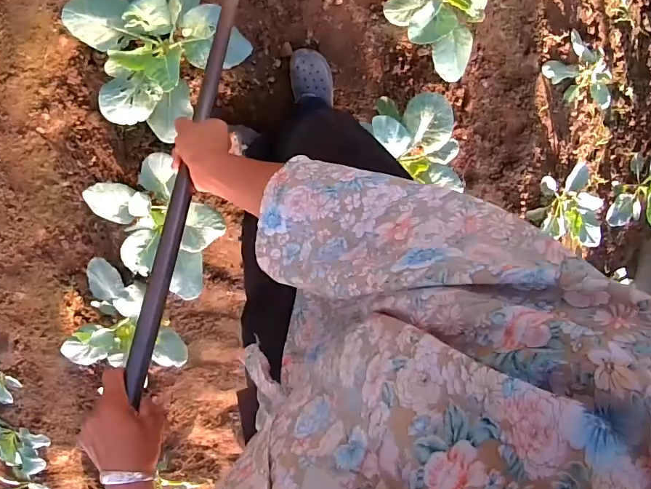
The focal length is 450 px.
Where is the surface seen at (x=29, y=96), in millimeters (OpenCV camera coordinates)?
(-782, -395, 956)

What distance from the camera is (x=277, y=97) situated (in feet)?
3.654

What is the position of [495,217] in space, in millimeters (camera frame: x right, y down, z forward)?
(118, -14, 288)

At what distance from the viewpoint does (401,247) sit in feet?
0.996

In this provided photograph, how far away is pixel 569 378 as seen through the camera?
152mm

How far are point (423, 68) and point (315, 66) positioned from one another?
0.949ft

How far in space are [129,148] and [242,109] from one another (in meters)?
0.310

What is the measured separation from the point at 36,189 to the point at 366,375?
1219 millimetres

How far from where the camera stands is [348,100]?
3.714 ft

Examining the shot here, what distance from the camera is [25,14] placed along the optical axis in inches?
32.92

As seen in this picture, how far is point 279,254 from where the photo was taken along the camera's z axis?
43.4 centimetres

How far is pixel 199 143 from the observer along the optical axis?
517 millimetres

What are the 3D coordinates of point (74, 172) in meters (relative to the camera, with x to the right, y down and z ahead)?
(-0.705, -0.197, 1.103)

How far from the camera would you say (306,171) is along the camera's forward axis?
0.399 meters

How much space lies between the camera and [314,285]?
367 millimetres
